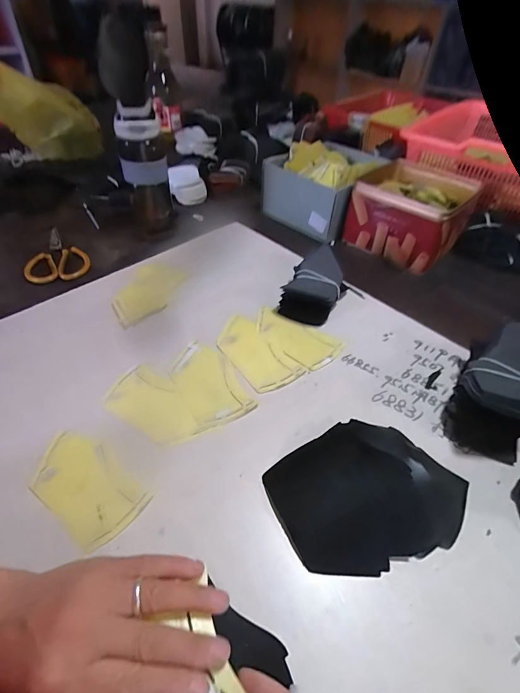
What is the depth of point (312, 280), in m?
0.536
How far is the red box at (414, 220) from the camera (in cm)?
69.9
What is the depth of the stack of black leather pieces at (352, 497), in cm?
35.5
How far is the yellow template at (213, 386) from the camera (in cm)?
46.0
